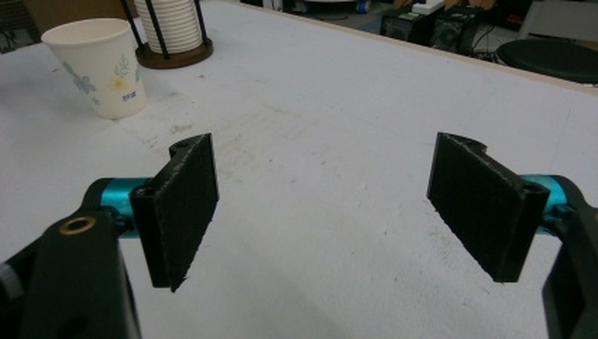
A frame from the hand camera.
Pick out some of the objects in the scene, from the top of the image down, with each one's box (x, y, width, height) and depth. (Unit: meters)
stack of paper cups: [134, 0, 68, 54], 0.396 m
black wire cup holder: [121, 0, 92, 69], 0.411 m
black speaker: [430, 6, 54, 49], 1.490 m
black speaker: [379, 6, 61, 41], 1.449 m
white paper cup: [41, 18, 106, 101], 0.270 m
black round stool: [496, 40, 102, 45], 0.909 m

